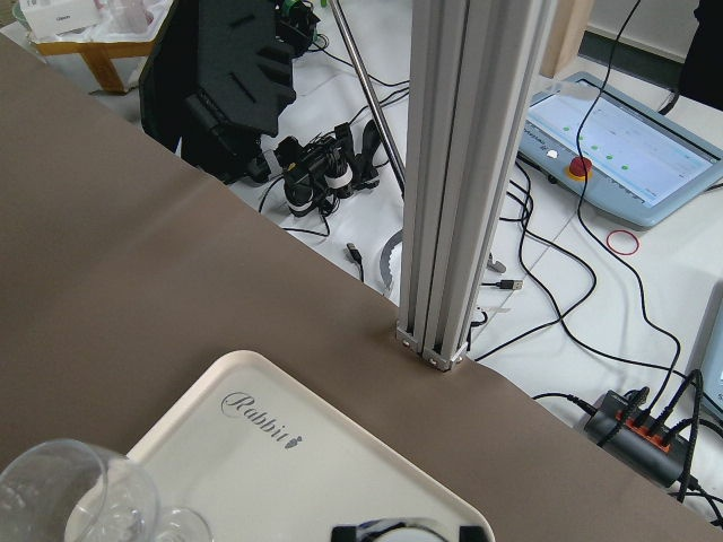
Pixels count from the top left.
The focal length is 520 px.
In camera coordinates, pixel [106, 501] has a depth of 27.5 cm.
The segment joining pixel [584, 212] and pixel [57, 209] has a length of 72.1 cm.
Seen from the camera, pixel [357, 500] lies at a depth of 45.0 cm.
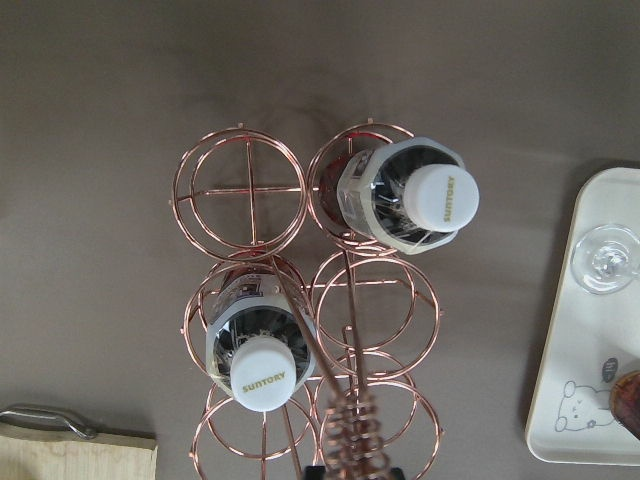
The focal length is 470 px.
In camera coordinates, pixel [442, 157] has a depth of 23.9 cm.
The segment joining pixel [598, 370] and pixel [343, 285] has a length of 27.4 cm.
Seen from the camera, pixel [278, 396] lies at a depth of 22.4 cm.
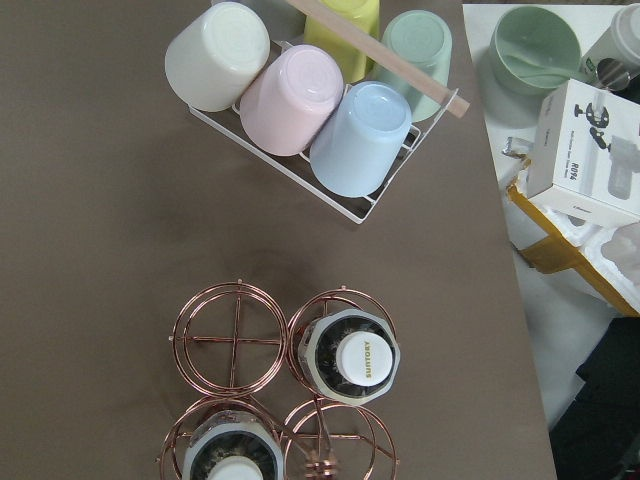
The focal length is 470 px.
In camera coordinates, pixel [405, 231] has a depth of 51.5 cm.
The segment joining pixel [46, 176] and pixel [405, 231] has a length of 37.9 cm.
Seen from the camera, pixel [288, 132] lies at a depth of 39.6 cm.
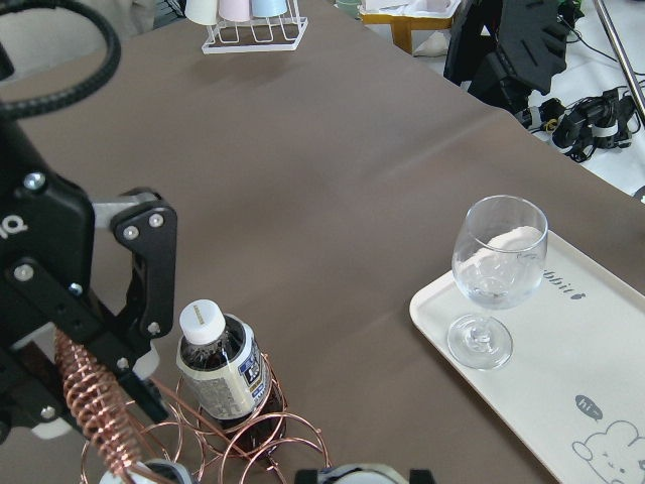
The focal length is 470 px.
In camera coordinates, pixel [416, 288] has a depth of 58.1 cm.
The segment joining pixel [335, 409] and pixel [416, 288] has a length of 18.0 cm.
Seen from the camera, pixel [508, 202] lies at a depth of 39.0 cm.
